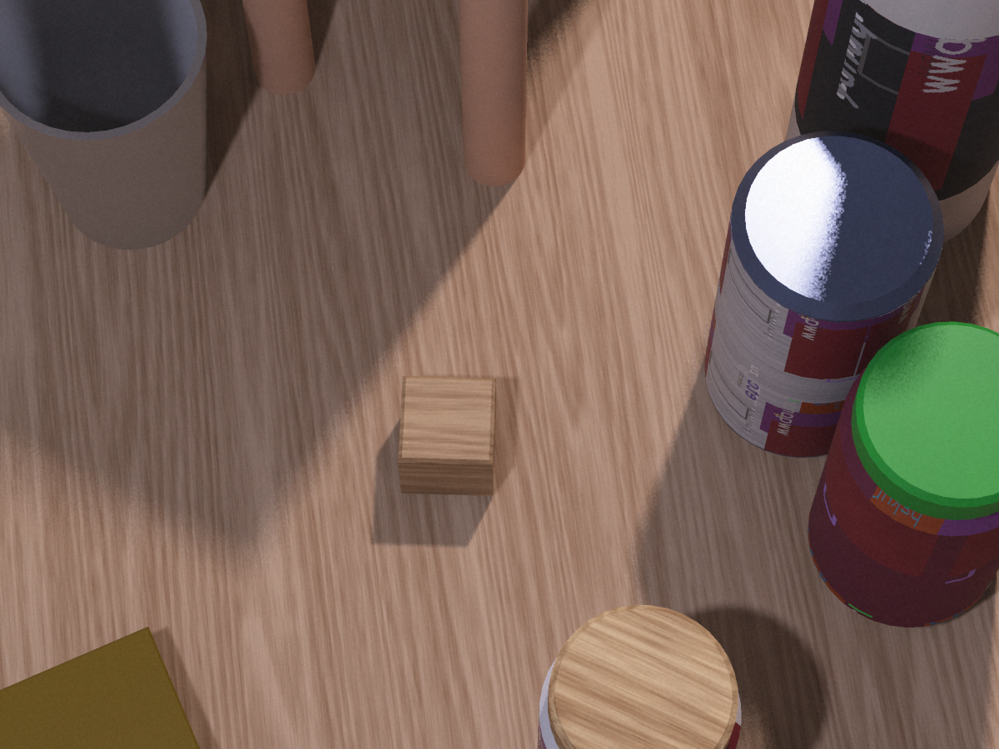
What's the can at column 816, row 284's width? (in centimetres) Use a full sentence.
Answer:
The real width of the can at column 816, row 284 is roughly 6.5 centimeters.
Can I get the width of the cube at column 447, row 435? (in centimetres) Use a full sentence.
Answer:
The width of the cube at column 447, row 435 is 3.2 centimeters.
Quick one: the cup at column 106, row 90 or the can at column 816, row 284, which is farther out from the camera? Use a full sentence.
Answer:
In this photo, of the can at column 816, row 284 and the cup at column 106, row 90, the more distant one is the cup.
